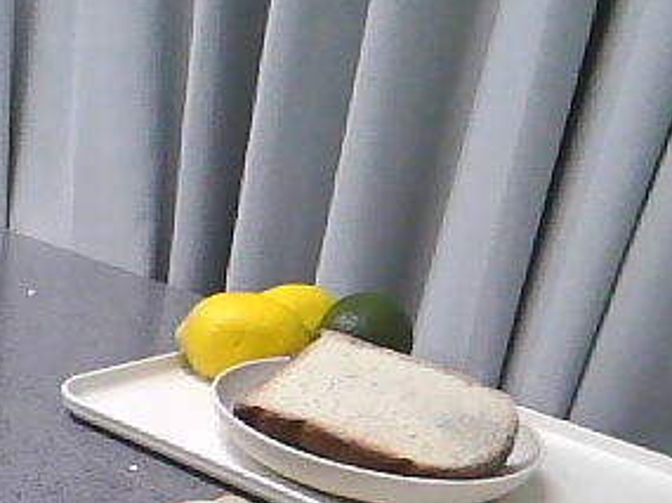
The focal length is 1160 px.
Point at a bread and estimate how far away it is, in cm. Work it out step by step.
Position in the image: (354, 402)
Edges: (275, 376), (508, 452)
Span in the image = √((508 - 275)² + (452 - 376)²) = 245 px
Real span ≈ 13.5 cm
Depth = focal length · real span / span in the image = 1160 · 13.5 / 245 = 63.9 cm
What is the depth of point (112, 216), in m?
1.09
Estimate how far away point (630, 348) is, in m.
0.80
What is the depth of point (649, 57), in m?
0.76
